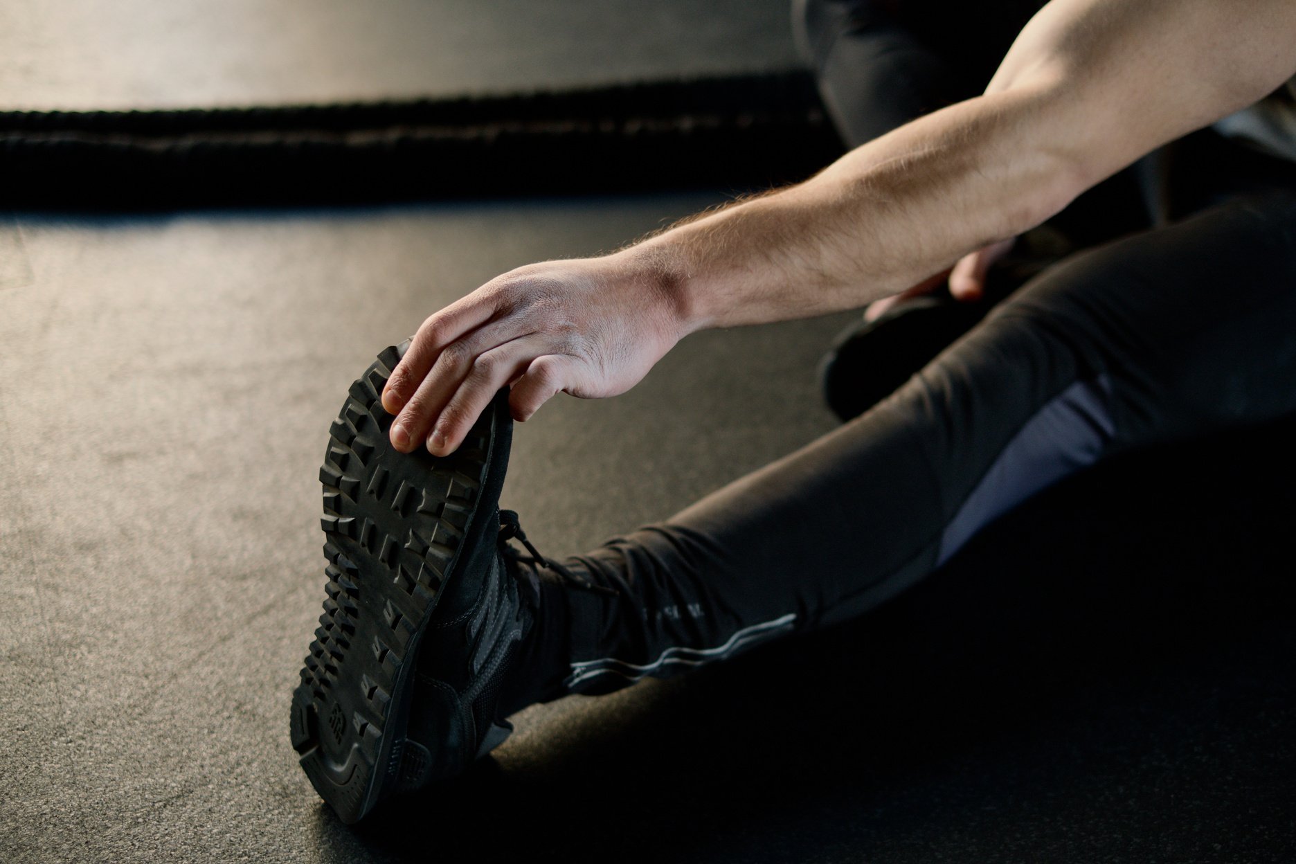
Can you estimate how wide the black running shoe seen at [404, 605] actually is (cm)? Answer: 11.9 cm
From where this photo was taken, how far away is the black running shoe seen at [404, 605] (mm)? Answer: 790 mm
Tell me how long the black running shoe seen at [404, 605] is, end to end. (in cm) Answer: 28.0 cm
